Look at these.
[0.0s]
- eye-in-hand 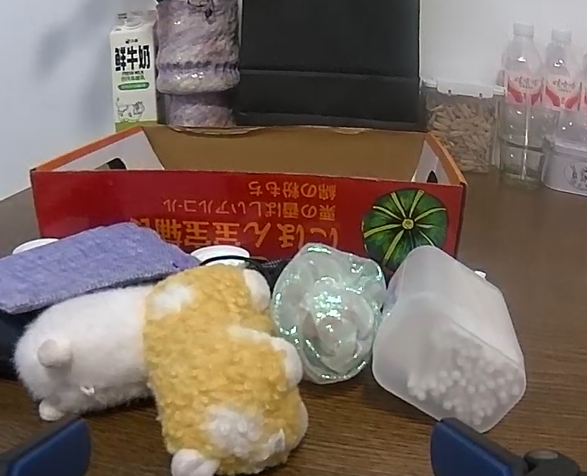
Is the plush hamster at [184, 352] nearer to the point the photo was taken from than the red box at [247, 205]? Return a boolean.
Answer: true
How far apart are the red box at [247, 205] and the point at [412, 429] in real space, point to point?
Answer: 20.2 centimetres or so.
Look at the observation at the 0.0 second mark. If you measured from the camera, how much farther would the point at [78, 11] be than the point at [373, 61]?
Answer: 19.1 centimetres, approximately.
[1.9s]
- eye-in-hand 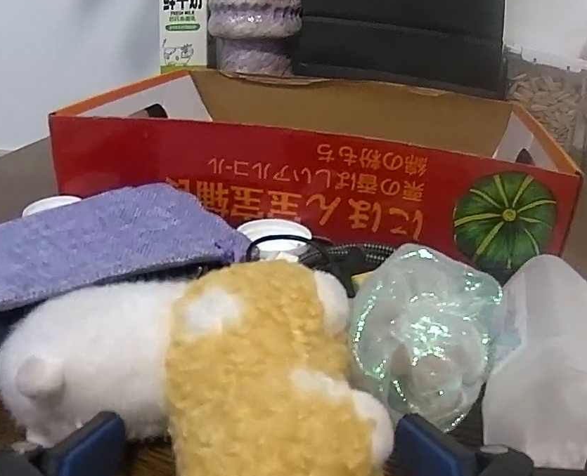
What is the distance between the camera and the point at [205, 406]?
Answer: It's roughly 13.4 centimetres from the lens.
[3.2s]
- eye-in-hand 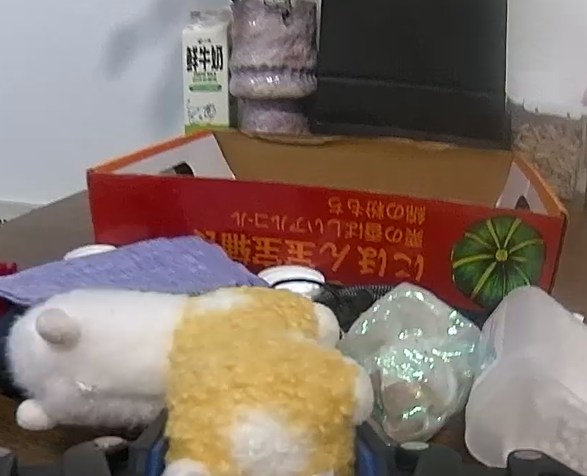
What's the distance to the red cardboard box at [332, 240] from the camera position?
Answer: Its depth is about 33.4 centimetres.
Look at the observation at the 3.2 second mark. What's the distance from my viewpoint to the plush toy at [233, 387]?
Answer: Somewhere near 11.9 centimetres.
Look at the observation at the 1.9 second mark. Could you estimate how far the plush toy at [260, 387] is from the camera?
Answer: About 13.3 centimetres.
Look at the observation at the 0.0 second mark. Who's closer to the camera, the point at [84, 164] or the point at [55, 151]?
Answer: The point at [84, 164] is nearer.
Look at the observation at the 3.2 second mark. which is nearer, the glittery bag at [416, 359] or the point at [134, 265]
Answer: The glittery bag at [416, 359] is nearer the lens.
